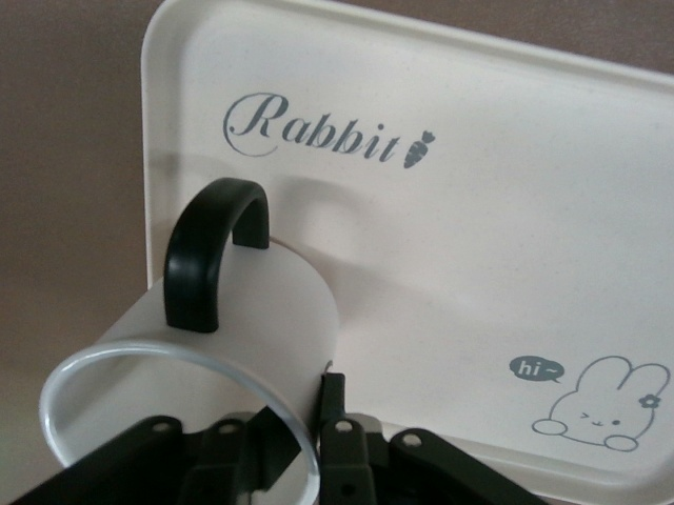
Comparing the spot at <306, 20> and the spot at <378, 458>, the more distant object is the spot at <306, 20>.
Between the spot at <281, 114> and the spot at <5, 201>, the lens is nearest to the spot at <281, 114>.
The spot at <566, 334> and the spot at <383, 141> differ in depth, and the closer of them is the spot at <383, 141>.
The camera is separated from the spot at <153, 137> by 0.173 metres.
